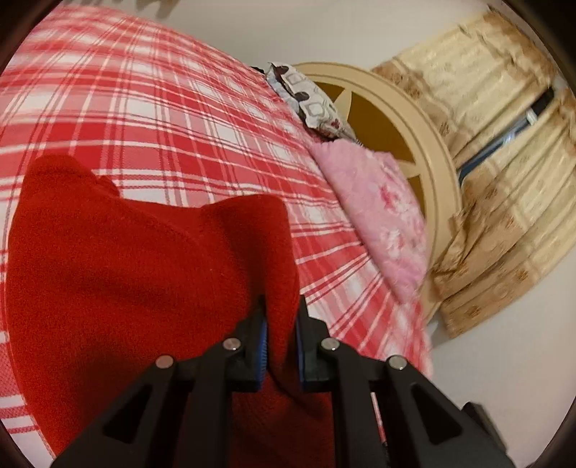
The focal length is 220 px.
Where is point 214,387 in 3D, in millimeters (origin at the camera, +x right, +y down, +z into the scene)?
(-20, 42, 53)

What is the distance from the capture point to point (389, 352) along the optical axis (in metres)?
0.348

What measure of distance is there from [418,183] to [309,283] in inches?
35.10

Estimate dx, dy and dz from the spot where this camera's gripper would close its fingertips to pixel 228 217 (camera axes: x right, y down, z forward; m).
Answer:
(-0.034, -0.053, 0.009)

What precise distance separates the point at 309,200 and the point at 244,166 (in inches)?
6.59

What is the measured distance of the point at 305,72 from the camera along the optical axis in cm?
116.4

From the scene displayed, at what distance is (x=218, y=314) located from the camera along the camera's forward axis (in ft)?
0.408

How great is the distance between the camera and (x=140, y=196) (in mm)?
173

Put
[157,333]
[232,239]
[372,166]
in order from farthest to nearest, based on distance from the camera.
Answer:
[372,166] > [232,239] > [157,333]

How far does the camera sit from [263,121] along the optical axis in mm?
505

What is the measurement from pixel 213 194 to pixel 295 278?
7.31 inches

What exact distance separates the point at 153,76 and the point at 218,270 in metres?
0.412

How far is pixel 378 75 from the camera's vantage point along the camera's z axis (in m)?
0.885

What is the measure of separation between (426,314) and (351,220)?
679 mm

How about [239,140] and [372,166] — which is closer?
[239,140]

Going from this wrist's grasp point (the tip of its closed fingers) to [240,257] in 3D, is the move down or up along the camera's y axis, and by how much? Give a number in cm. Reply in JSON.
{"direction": "up", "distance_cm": 2.8}

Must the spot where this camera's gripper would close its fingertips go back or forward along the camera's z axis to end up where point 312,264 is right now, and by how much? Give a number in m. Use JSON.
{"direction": "forward", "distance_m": 0.208}

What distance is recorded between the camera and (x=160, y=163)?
0.682ft

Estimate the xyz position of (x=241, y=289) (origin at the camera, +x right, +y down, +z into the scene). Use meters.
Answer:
(-0.023, 0.025, 0.125)

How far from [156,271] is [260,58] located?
218.0 centimetres

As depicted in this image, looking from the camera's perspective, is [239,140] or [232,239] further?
[239,140]

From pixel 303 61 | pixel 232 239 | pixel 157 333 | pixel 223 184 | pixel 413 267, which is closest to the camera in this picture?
pixel 157 333

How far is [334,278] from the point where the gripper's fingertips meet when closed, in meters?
0.248

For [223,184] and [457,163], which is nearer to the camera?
[223,184]

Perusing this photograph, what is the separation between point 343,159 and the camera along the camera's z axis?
0.650 metres

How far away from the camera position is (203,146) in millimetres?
281

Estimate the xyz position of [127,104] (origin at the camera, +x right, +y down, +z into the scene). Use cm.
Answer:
(-20.9, -19.2, 19.8)
